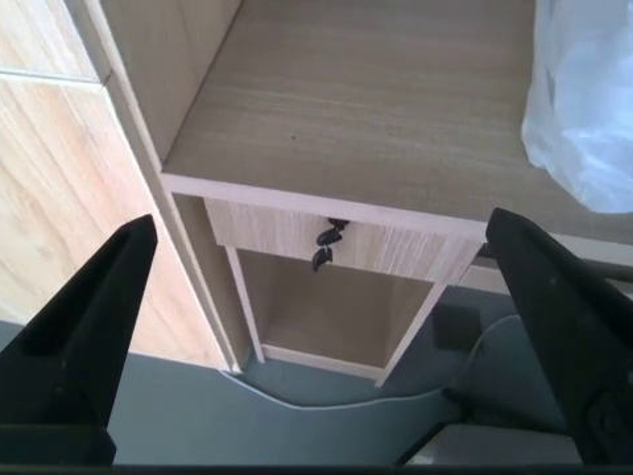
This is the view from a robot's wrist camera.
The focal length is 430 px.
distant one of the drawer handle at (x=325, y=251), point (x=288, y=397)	point (x=288, y=397)
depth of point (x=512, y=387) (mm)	986
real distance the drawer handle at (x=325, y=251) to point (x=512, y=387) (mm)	762
